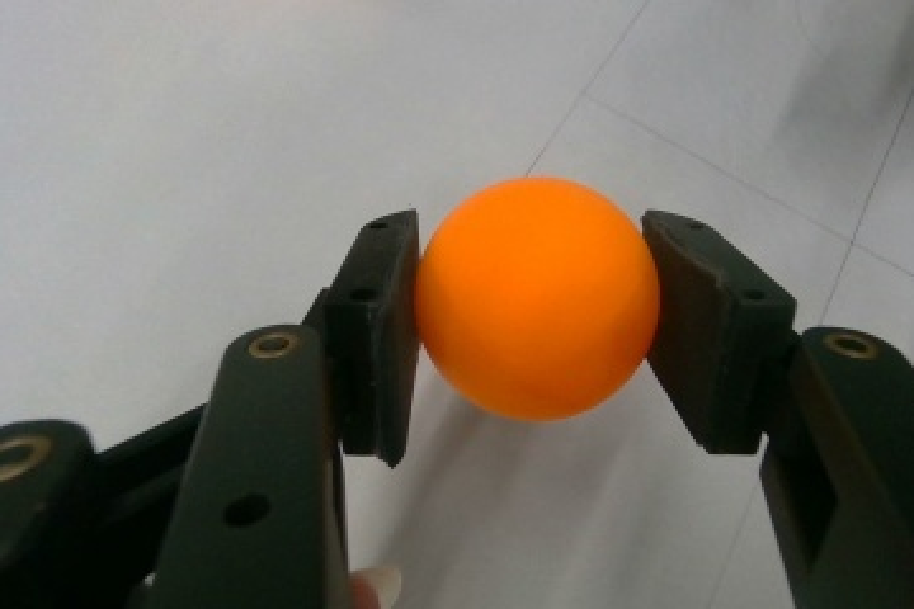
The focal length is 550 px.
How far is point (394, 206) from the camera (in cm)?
15.5
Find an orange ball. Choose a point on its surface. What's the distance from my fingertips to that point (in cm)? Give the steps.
Where the fingertips would meet: at (518, 280), depth ≈ 10.8 cm
Orange ball: at (536, 282), depth ≈ 7.9 cm
Ahead = object depth − fingertip depth = 7.9 − 10.8 = -2.9 cm
Right of the fingertips ≈ 0.1 cm
Down from the fingertips ≈ 0.2 cm
Total distance = √(ahead² + right² + down²) = √((-2.9)² + 0.1² + 0.2²) = 2.9 cm
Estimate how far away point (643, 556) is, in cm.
12.9
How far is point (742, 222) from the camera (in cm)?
16.3
